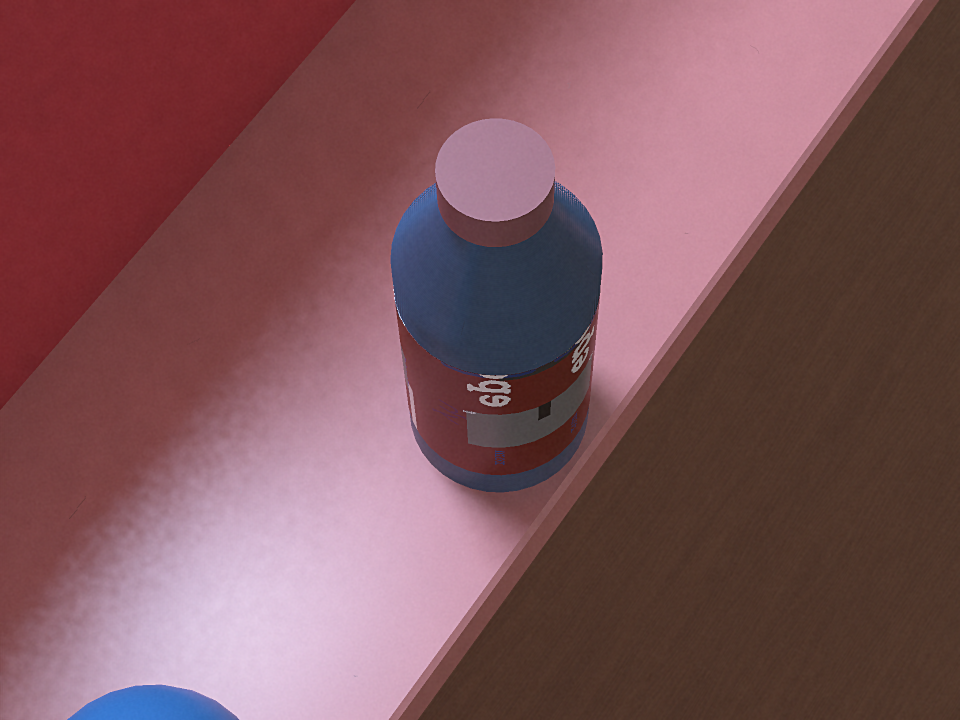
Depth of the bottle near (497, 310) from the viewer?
About 0.465 meters
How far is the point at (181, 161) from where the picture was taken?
About 0.598 meters
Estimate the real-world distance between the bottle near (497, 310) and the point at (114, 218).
About 0.171 meters
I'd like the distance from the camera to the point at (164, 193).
About 0.599 meters
